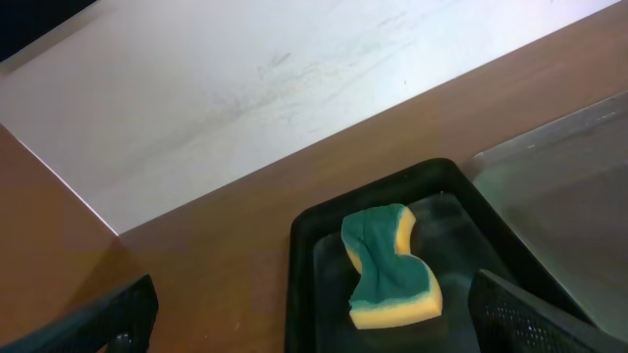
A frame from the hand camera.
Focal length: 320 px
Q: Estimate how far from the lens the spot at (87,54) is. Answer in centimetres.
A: 53.7 cm
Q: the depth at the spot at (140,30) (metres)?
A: 0.521 m
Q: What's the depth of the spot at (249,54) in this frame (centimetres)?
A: 54.4 cm
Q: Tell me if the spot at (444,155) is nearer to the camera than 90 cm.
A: Yes
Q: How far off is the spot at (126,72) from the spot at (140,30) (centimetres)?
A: 7.8 cm
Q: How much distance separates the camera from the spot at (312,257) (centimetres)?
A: 35.9 cm
